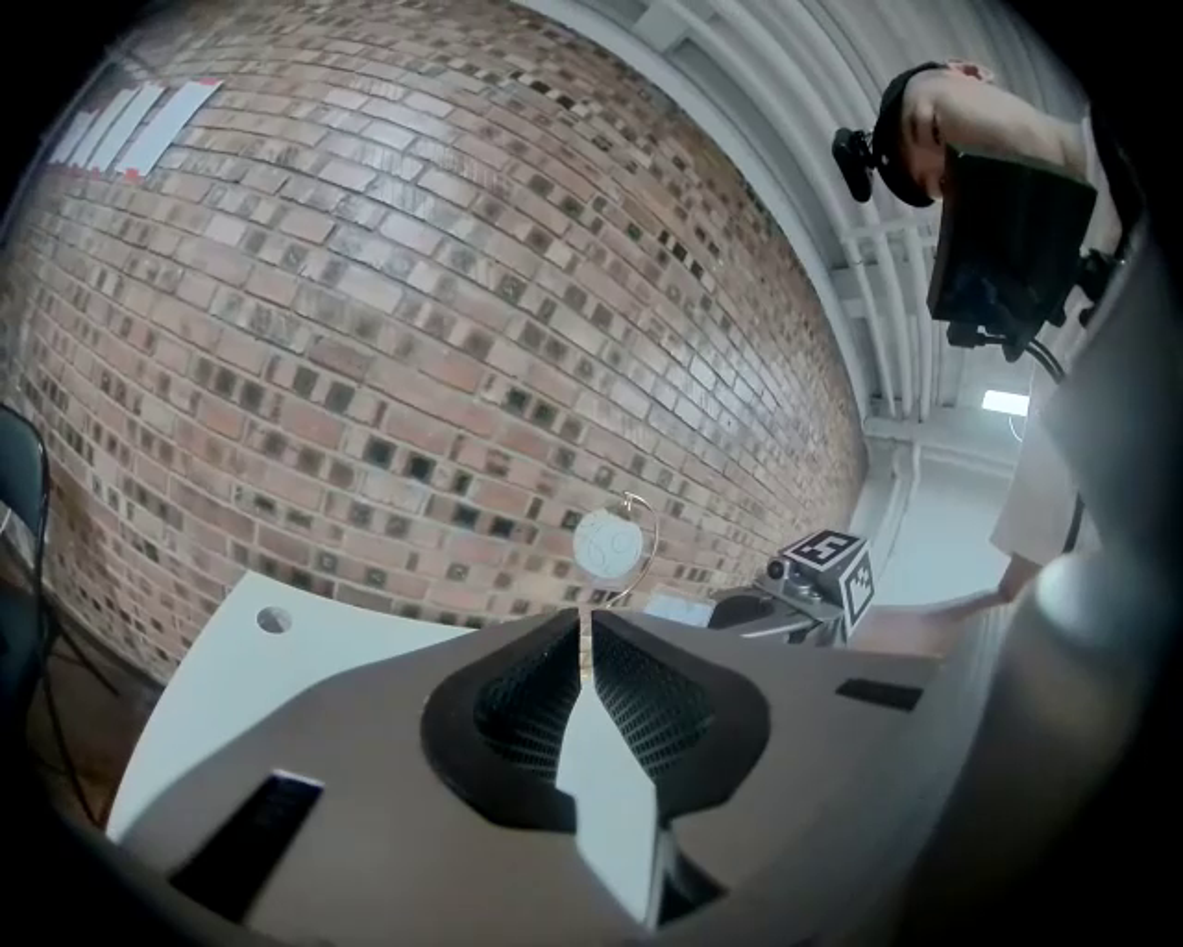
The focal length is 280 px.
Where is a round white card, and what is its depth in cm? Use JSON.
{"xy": [610, 544], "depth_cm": 49.6}
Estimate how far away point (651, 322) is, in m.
0.607
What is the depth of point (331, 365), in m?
0.353
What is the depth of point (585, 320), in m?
0.535
